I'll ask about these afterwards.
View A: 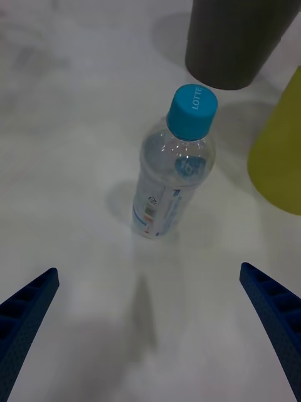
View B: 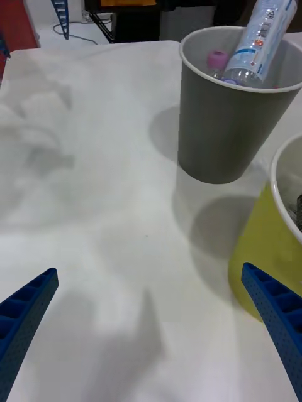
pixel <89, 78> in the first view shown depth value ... 46.2 centimeters
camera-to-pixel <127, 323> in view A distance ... 28.1 centimeters
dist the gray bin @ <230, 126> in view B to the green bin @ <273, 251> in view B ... 21.3 centimeters
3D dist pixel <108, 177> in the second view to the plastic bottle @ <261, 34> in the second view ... 35.8 centimeters
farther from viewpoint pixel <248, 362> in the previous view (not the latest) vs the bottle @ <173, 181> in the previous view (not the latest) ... pixel <248, 362> in the previous view (not the latest)
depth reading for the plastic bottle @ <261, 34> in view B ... 36.8 centimeters
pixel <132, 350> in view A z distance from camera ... 27.0 centimeters
